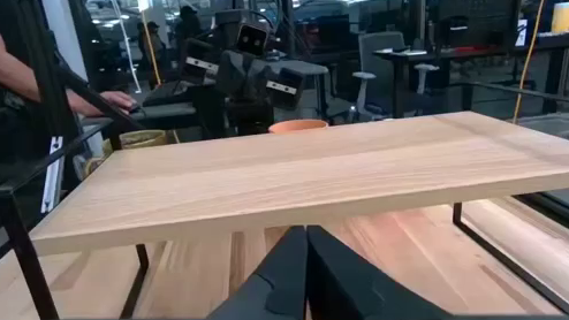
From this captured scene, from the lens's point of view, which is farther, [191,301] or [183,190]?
[191,301]

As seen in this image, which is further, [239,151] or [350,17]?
[350,17]

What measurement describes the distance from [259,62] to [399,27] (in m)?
3.51

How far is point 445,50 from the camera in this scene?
2294 mm

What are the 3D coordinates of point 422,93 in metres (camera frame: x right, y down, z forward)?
(1.288, -0.620, 3.562)

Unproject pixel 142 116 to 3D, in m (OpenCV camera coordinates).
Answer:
(-0.442, -0.134, 1.146)

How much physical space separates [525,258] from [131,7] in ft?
12.81

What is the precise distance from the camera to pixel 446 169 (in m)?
0.27

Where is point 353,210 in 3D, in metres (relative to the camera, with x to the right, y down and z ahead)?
(0.043, 0.032, 0.235)

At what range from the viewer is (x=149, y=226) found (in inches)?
8.60

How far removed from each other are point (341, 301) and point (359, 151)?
0.882 feet

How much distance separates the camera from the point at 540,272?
379 millimetres

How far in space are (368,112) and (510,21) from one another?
1.50 meters

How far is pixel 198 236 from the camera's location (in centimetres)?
22.2

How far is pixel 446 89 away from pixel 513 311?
3.71m

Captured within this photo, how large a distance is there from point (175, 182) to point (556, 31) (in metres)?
3.00

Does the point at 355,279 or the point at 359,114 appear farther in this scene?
the point at 359,114

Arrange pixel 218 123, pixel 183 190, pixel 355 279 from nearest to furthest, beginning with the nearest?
1. pixel 355 279
2. pixel 183 190
3. pixel 218 123

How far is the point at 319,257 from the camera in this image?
3.21 inches

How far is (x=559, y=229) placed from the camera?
1.483 ft

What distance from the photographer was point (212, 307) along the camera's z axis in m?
0.36

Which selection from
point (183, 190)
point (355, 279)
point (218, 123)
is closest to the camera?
point (355, 279)

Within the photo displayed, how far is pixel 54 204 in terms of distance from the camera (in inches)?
25.86
